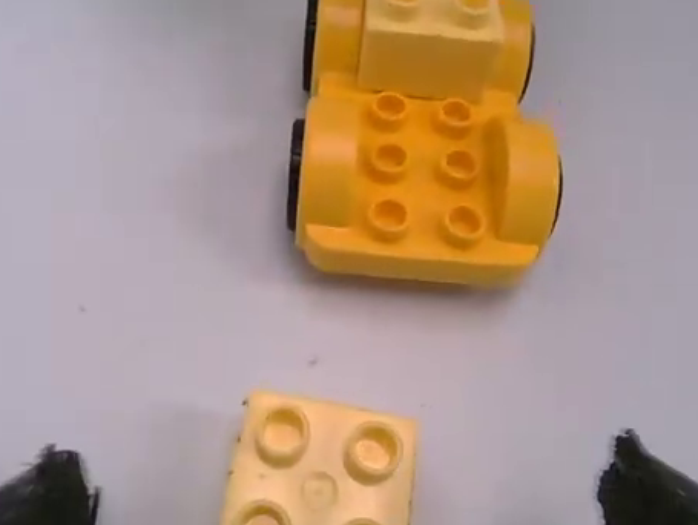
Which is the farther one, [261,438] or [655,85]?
[655,85]

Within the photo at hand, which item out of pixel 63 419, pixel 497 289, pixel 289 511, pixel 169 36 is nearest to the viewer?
pixel 289 511

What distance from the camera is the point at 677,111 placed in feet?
0.63

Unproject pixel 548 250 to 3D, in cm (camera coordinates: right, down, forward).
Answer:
(5.2, -0.3, 15.9)

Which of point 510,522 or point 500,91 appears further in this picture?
point 500,91

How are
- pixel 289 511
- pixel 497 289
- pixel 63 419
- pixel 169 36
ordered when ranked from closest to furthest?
pixel 289 511
pixel 63 419
pixel 497 289
pixel 169 36

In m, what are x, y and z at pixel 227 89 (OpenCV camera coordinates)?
(-0.036, -0.051, 0.176)

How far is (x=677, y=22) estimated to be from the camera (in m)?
0.22

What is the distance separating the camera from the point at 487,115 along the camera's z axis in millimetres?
152

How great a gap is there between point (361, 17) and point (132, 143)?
0.07 metres

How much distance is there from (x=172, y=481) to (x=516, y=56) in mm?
129

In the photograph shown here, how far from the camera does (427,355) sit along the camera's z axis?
140 mm

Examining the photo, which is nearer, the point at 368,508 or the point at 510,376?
the point at 368,508

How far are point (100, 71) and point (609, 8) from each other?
0.18 meters

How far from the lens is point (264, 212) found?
0.508ft

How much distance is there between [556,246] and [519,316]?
0.03m

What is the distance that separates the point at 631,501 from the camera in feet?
0.28

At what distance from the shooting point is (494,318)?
0.481ft

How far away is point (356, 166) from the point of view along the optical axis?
0.453ft

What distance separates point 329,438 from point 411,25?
9.4 centimetres

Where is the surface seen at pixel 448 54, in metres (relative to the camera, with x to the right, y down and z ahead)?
(0.023, -0.049, 0.142)

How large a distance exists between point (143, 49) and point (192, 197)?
59 millimetres

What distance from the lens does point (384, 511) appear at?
0.330ft
